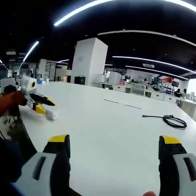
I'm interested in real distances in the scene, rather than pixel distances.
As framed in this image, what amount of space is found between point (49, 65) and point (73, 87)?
710.8cm

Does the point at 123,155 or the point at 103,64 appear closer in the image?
the point at 123,155

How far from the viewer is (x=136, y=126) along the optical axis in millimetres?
300

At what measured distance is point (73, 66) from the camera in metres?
3.468

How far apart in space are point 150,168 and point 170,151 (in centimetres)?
12.1

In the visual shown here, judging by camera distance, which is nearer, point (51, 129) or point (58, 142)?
point (58, 142)

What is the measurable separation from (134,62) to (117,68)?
4.130ft

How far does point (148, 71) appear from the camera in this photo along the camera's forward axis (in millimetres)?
4923

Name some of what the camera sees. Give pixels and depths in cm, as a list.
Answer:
- charger adapter [51,114]: 28.5 cm

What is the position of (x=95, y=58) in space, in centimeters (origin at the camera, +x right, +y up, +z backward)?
(-15.2, 153.8, -318.1)

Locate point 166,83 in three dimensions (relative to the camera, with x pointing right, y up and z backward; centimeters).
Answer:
(499.8, 115.8, -480.2)

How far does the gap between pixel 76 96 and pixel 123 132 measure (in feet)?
1.763

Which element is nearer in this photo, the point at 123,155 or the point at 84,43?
the point at 123,155

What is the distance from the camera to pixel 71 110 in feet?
1.356

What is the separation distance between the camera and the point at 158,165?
4.36 inches

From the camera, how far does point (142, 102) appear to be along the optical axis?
70.7cm

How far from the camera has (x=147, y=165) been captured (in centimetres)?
12.0

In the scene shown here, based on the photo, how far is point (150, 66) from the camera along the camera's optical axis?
15.306 feet
